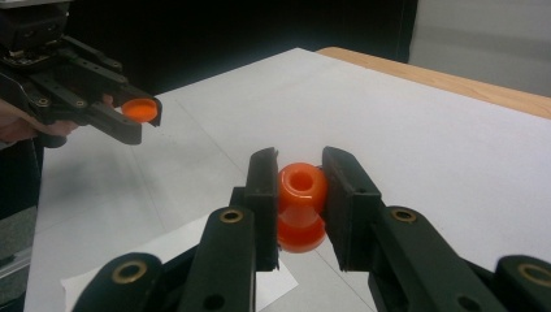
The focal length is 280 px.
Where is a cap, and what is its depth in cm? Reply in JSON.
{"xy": [139, 108], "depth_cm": 23.2}
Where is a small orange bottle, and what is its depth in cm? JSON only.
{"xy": [300, 206], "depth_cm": 9.1}
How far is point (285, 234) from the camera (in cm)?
9.7
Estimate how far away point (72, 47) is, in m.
0.246
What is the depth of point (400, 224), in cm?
6.7
